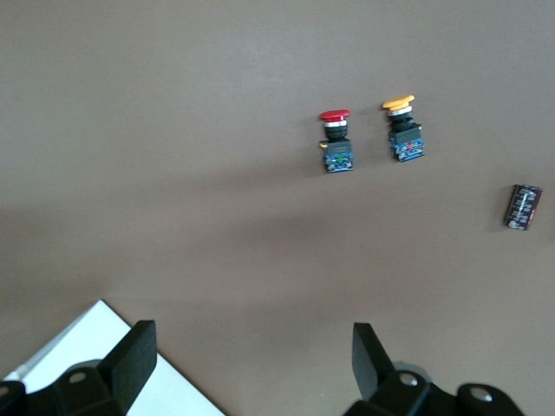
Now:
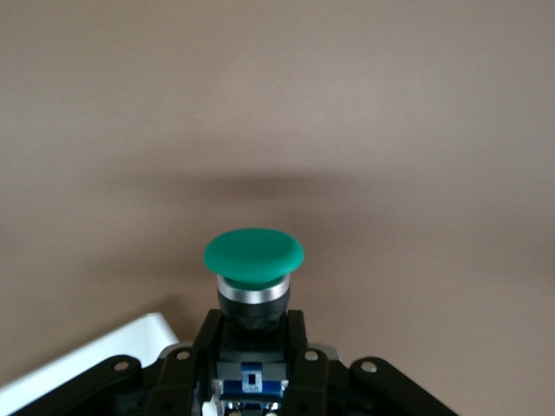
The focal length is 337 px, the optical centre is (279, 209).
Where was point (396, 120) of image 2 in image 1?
[143, 59]
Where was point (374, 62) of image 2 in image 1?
[110, 13]
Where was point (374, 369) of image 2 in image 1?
on the gripper
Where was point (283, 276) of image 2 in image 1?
moved
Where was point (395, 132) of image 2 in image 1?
[145, 68]
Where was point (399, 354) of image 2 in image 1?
[208, 249]
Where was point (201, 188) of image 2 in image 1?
[9, 144]
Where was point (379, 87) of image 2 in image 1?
[121, 34]
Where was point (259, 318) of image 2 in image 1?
moved
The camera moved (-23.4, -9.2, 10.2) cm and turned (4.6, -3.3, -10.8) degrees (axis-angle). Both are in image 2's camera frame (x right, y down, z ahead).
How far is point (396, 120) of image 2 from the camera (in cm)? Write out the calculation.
Match in image 1: (143, 59)
Lens distortion: small
Without the rotation = (143, 59) rotated by (-4.6, 3.3, 10.8) degrees = (195, 73)
Parallax in x = 195 - 396 = -201 px
Pixels from centre = 195 - 279 = -84 px
Depth = (focal length × move right - pixels from centre × move ahead) / parallax = (337 × (-23.4) - (-84) × 10.2) / (-201) = (-7885.8 - (-856.8)) / (-201) = -7029 / (-201) = 35.0 cm
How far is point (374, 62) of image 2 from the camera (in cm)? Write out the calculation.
Match in image 1: (110, 13)
Lens distortion: small
Without the rotation = (110, 13) rotated by (-4.6, 3.3, 10.8) degrees = (175, 27)
Parallax in x = 175 - 374 = -199 px
Pixels from centre = 175 - 279 = -104 px
Depth = (focal length × move right - pixels from centre × move ahead) / parallax = (337 × (-23.4) - (-104) × 10.2) / (-199) = (-7885.8 - (-1060.8)) / (-199) = -6825 / (-199) = 34.3 cm
